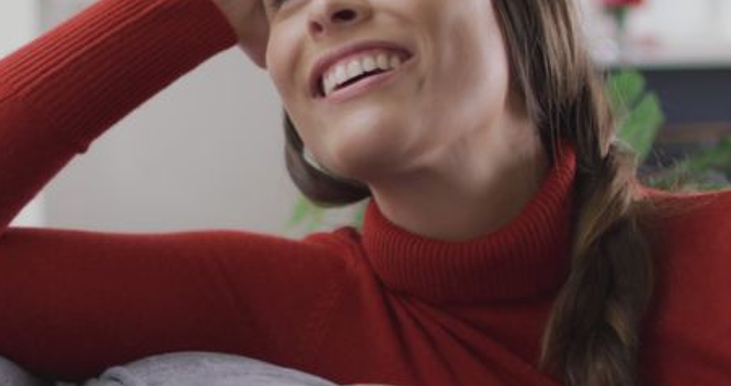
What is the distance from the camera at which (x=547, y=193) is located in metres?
1.22

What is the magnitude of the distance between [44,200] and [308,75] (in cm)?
230

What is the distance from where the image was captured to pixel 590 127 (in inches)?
50.2

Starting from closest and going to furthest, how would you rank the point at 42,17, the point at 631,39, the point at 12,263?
the point at 12,263, the point at 42,17, the point at 631,39

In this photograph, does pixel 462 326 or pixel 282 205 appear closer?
pixel 462 326

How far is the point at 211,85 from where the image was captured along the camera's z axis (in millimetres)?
3762

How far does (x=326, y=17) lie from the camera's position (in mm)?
1133

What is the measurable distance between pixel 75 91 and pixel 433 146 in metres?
0.33

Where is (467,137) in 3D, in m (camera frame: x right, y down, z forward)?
(0.09, -0.05, 1.18)

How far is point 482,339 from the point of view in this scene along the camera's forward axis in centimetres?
119

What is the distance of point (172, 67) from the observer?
126 centimetres

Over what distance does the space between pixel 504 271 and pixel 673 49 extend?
6636 millimetres

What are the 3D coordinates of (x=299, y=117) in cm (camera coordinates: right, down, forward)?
(-6, -7, 119)

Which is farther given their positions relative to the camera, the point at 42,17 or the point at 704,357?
the point at 42,17

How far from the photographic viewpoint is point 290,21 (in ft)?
3.88

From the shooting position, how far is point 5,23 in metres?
2.43

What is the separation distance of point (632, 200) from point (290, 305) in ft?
1.04

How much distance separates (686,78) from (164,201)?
3554 millimetres

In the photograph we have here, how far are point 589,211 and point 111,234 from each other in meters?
0.42

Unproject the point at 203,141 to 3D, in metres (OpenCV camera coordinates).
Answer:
(-0.46, -0.14, 3.79)

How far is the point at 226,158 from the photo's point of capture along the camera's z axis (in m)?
3.80

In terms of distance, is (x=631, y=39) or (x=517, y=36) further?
(x=631, y=39)

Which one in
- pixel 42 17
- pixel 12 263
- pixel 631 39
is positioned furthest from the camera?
pixel 631 39
